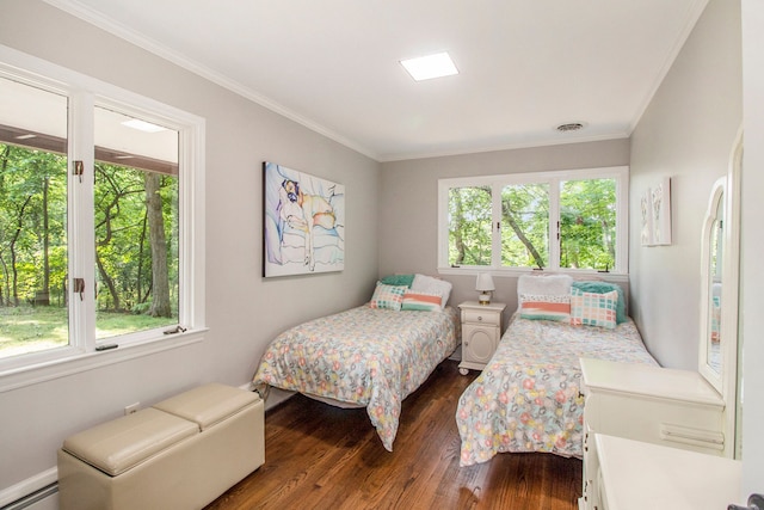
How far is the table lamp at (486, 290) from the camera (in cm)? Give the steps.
Endpoints: (485, 272), (485, 305)
Physical size: about 35.1 cm
Size in pixels = 305 - 272 = 33 px
Focal length: about 370 px
Depth = focal length * physical size / size in pixels = 370 * 35.1 / 33 = 393.5 cm
